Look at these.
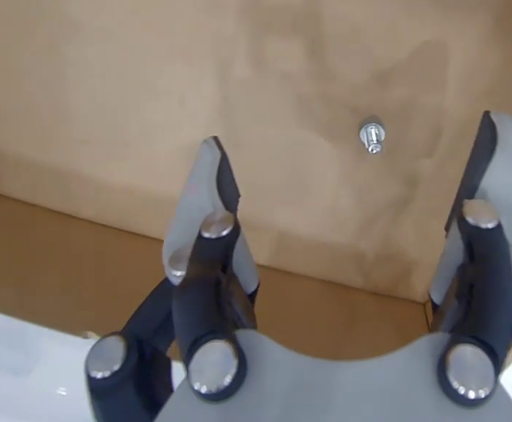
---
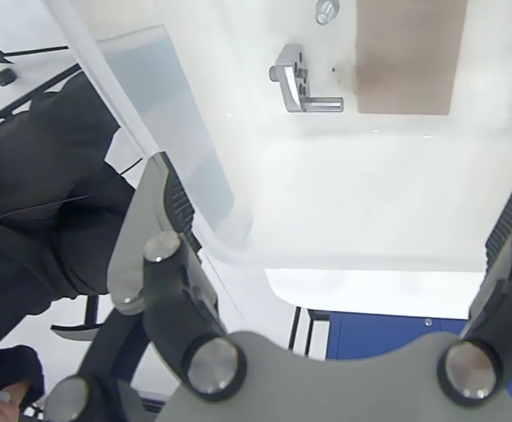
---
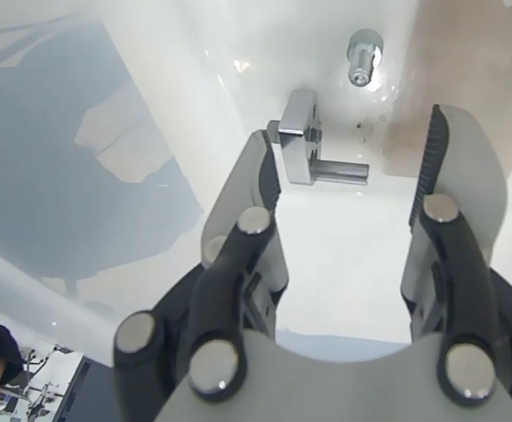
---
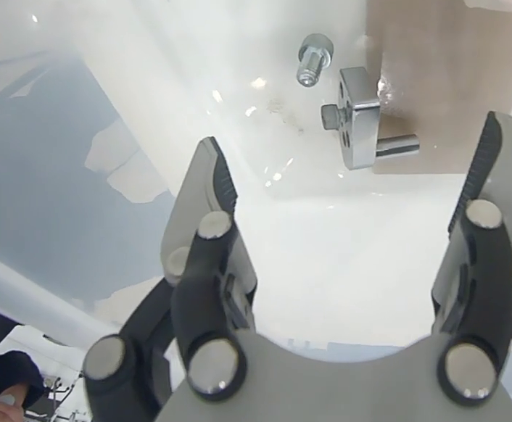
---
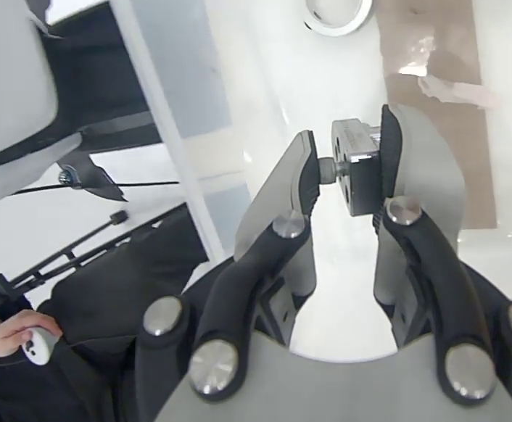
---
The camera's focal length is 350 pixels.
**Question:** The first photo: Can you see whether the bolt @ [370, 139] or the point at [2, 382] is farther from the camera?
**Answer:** point at [2, 382]

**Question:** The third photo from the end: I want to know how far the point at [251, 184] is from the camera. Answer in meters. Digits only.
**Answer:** 0.105

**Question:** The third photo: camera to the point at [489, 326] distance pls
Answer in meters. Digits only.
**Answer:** 0.063

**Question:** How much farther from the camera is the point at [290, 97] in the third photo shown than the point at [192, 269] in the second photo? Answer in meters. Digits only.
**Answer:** 0.041

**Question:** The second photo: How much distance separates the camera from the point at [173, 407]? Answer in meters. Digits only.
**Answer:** 0.067

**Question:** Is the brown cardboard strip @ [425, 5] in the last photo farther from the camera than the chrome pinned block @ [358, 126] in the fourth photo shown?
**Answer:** yes

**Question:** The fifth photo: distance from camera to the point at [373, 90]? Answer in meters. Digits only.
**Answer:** 0.206

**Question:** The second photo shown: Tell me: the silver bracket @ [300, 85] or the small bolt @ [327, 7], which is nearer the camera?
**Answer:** small bolt

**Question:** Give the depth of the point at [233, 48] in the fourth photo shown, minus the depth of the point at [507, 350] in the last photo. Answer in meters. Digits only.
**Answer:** 0.068

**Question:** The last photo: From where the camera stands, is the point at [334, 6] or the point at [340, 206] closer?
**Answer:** point at [334, 6]

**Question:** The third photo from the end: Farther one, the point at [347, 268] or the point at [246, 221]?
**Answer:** point at [347, 268]

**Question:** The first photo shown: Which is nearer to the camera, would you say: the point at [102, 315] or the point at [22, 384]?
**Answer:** point at [102, 315]

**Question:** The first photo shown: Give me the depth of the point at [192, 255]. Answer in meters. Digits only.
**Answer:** 0.093

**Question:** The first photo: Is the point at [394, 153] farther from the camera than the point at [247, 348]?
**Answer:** yes

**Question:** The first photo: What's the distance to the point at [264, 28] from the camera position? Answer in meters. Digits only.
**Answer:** 0.141

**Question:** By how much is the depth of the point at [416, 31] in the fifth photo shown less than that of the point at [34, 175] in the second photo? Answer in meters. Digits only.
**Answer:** 0.600

